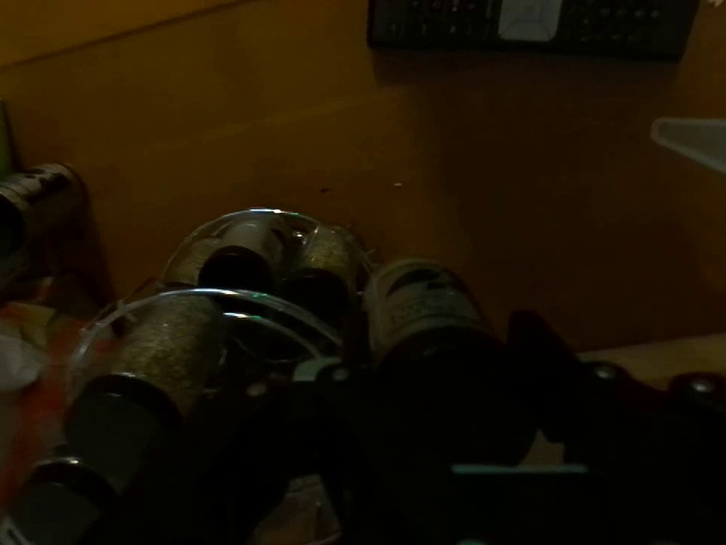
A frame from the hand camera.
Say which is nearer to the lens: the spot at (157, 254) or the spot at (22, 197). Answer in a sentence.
The nearer one is the spot at (22, 197).
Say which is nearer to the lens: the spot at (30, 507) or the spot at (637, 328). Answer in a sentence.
The nearer one is the spot at (30, 507).
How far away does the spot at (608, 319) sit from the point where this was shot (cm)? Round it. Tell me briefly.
44 cm or so.
